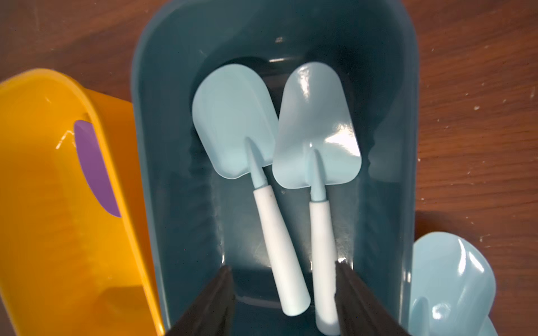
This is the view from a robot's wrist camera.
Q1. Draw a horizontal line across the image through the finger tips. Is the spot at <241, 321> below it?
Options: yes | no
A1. yes

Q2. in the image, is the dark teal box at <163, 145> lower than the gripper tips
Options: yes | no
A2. no

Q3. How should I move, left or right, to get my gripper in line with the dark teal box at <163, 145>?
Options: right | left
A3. left

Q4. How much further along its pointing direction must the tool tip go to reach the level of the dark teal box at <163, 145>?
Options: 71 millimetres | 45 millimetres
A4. 71 millimetres

